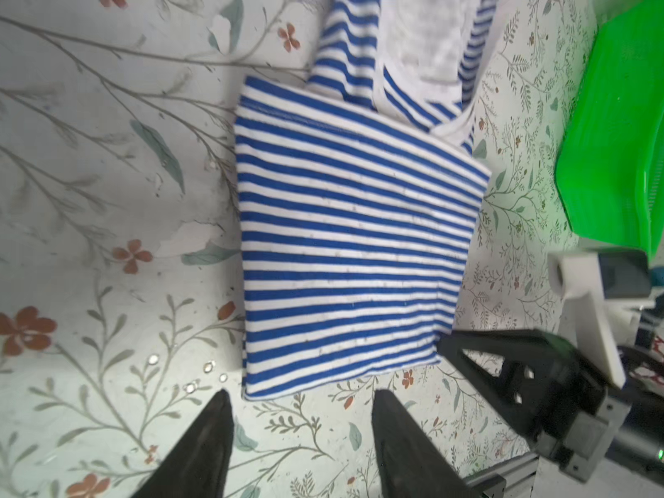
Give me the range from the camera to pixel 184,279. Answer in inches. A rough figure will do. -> 5 inches.
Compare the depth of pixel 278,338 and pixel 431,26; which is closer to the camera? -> Pixel 278,338.
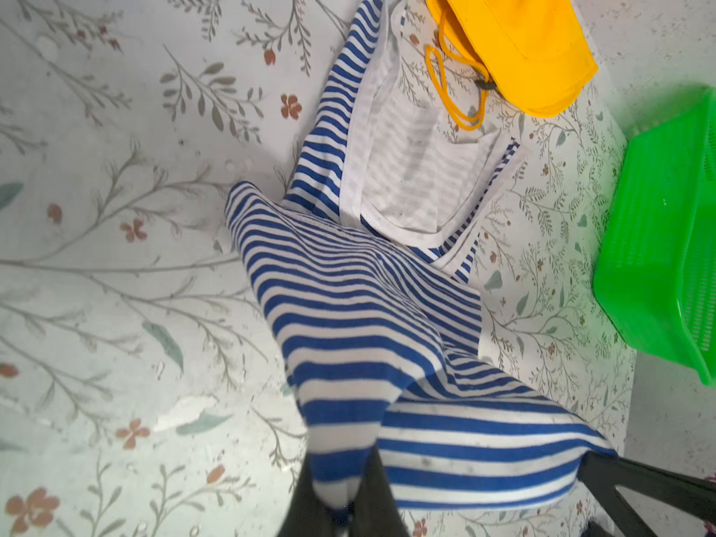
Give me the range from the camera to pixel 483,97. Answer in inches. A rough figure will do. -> 12 inches.
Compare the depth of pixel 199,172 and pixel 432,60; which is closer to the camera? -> Pixel 199,172.
